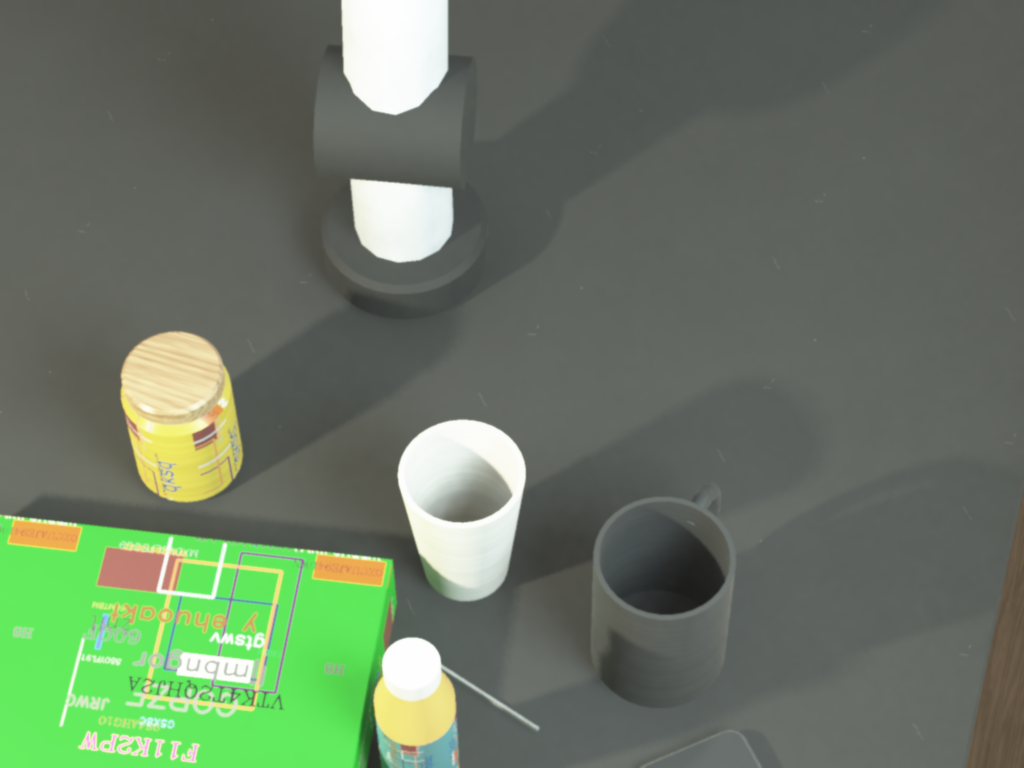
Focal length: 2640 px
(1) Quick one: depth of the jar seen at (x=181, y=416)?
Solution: 4.9 ft
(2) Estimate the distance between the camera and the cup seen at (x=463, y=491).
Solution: 5.0 ft
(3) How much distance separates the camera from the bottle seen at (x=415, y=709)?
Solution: 4.5 ft
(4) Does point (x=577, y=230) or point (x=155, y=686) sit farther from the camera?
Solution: point (x=577, y=230)
